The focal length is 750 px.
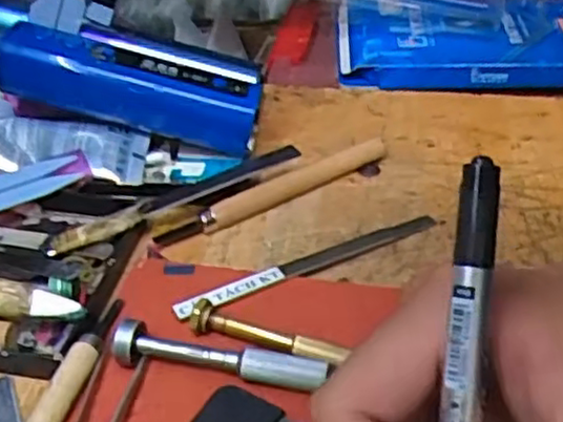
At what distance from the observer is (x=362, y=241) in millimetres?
339

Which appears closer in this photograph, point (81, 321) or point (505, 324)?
point (505, 324)

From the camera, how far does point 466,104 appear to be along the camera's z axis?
42.8cm

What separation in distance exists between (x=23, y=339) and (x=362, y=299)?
0.139m

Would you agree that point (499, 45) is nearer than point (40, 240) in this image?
No

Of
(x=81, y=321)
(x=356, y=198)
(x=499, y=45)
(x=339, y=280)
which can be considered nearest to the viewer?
(x=81, y=321)

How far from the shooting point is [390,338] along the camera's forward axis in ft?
0.659

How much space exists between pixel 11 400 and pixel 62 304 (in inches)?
1.57

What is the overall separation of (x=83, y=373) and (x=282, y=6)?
0.475 meters

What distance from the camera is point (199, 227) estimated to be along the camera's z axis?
349 millimetres

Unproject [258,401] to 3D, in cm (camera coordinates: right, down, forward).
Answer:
(-0.8, 6.8, 26.7)

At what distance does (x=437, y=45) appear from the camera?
475 mm

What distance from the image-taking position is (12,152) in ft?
1.212

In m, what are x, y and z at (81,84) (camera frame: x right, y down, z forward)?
(-0.100, -0.063, 0.371)

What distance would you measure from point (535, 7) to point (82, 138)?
13.32 inches

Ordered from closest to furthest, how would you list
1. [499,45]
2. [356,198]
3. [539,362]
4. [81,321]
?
[539,362] < [81,321] < [356,198] < [499,45]

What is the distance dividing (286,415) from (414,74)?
0.861 ft

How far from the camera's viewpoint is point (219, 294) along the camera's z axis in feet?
1.014

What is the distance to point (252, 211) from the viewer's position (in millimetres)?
358

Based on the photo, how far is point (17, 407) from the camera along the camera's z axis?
0.277 m

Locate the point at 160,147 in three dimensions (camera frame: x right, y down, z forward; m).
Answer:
(-0.065, -0.034, 0.401)

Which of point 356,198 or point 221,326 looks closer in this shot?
point 221,326

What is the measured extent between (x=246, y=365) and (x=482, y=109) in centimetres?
22.8
